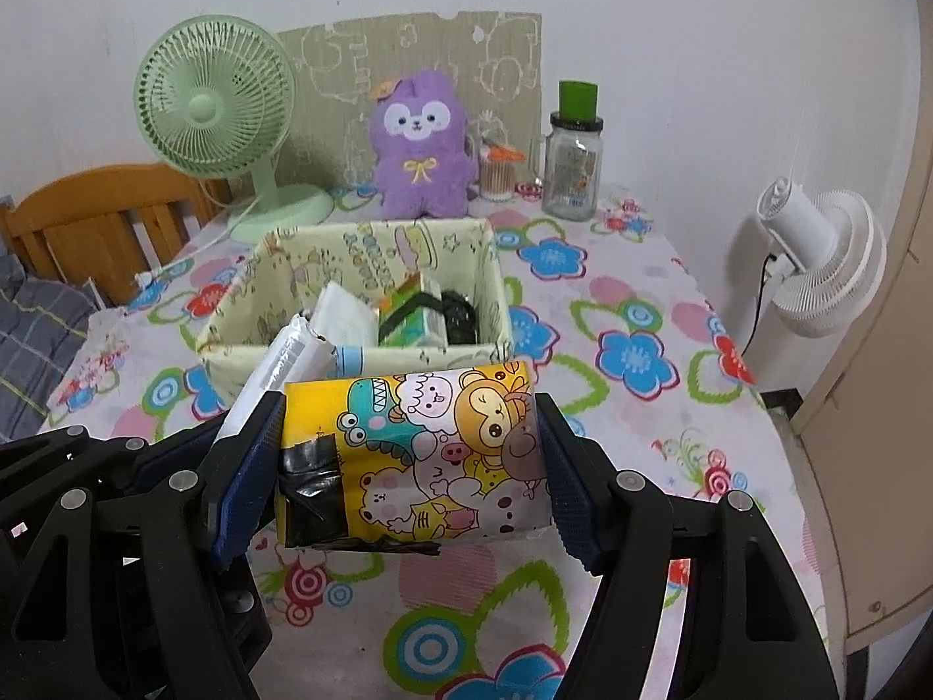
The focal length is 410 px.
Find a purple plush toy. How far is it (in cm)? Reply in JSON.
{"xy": [422, 143], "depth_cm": 50.9}
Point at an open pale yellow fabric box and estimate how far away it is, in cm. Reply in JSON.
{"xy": [252, 293], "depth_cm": 30.1}
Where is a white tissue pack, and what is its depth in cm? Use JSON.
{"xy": [347, 316], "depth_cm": 30.7}
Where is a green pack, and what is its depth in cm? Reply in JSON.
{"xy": [414, 321], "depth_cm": 29.1}
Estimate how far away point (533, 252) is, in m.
0.46
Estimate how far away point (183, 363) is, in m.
0.36
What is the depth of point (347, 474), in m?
0.10
